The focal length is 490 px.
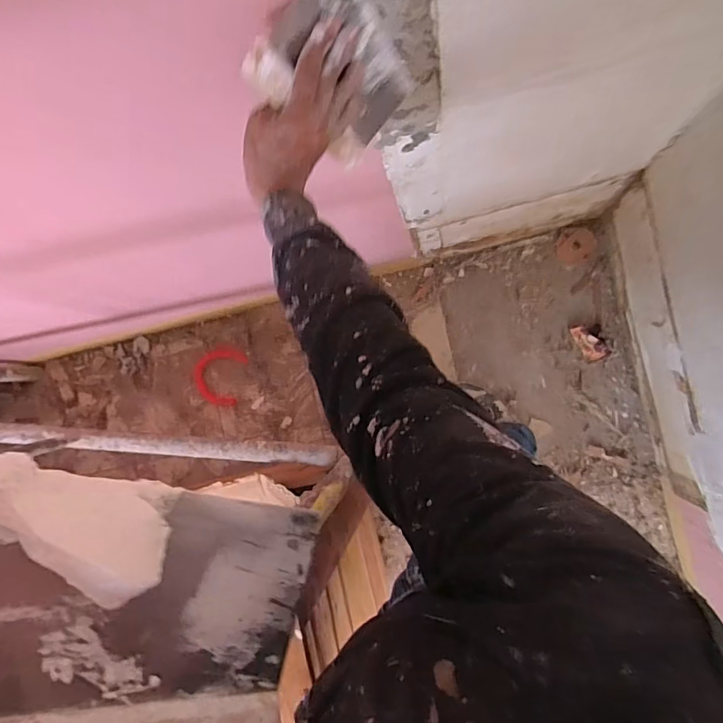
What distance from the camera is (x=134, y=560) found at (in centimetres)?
18.2

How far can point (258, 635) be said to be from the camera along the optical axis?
230mm

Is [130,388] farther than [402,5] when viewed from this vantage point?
Yes

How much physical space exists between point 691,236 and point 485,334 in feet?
1.94

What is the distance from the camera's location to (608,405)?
1309 millimetres

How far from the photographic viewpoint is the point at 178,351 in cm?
158.0

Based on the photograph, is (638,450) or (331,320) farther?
(638,450)

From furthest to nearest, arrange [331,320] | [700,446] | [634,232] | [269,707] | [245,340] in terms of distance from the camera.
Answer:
[245,340]
[634,232]
[700,446]
[331,320]
[269,707]

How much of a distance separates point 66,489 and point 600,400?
1365mm

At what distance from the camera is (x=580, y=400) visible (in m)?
1.32

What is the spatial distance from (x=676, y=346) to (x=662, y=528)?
57.8 cm

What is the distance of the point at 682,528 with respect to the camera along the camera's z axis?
1.22m

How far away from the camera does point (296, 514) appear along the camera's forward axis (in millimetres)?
244

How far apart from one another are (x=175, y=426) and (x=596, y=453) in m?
1.27

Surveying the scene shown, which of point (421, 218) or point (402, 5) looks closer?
point (402, 5)

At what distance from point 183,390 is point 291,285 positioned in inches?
49.05

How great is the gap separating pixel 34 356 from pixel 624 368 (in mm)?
1745

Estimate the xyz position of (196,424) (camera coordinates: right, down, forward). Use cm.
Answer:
(-51.6, 20.1, 155.9)

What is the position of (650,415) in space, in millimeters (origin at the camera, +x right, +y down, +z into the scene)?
(762, 143, 1241)

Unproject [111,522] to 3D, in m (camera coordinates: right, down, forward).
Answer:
(-0.092, 0.060, 0.184)

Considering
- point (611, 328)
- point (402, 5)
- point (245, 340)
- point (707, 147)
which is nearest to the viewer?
point (402, 5)

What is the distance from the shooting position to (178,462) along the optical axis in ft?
5.23

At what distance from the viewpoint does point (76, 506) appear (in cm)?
18.0
